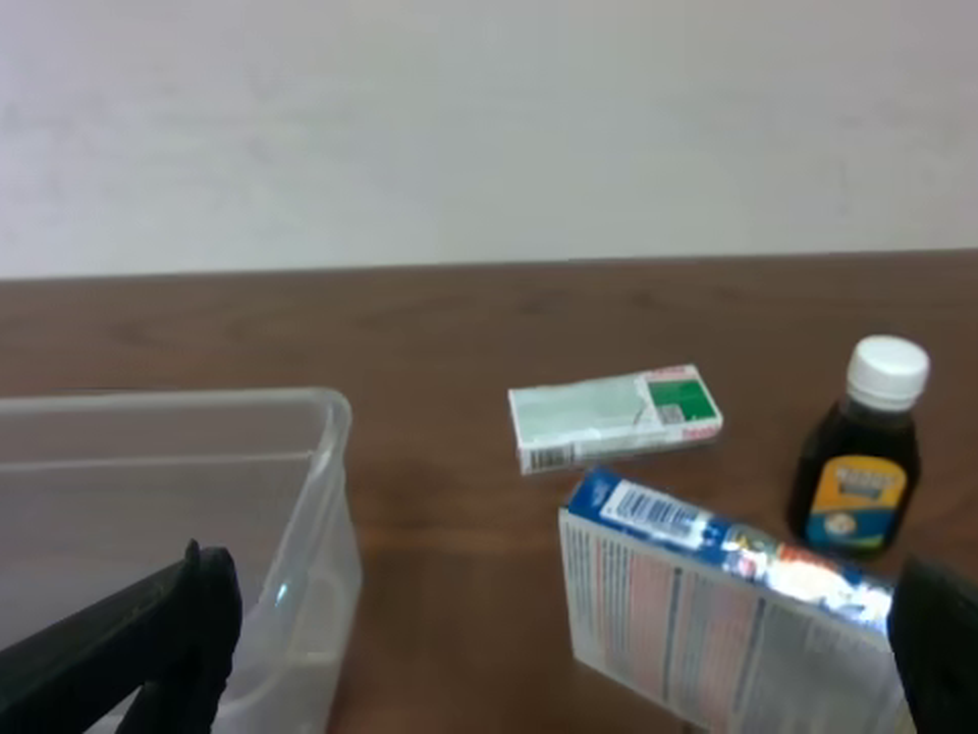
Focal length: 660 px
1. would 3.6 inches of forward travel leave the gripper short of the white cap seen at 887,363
Yes.
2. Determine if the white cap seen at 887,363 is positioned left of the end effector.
No.
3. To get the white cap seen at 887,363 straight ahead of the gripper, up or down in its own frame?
Down.
